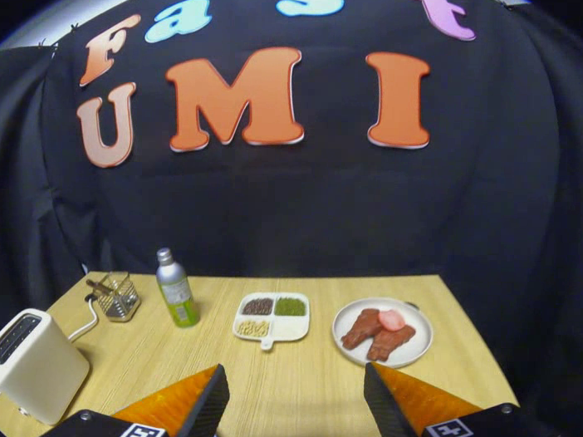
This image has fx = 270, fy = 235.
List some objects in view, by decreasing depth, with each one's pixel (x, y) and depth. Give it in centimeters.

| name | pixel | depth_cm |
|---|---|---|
| orange letter | [101, 154] | 69.3 |
| orange letter | [398, 124] | 54.7 |
| metal wire basket | [118, 297] | 54.2 |
| white divided dish | [281, 328] | 53.3 |
| orange letter | [264, 82] | 52.0 |
| brown meat piece | [367, 324] | 51.0 |
| pink oval food | [392, 321] | 49.7 |
| brown meat piece | [385, 341] | 46.6 |
| white round plate | [413, 349] | 46.4 |

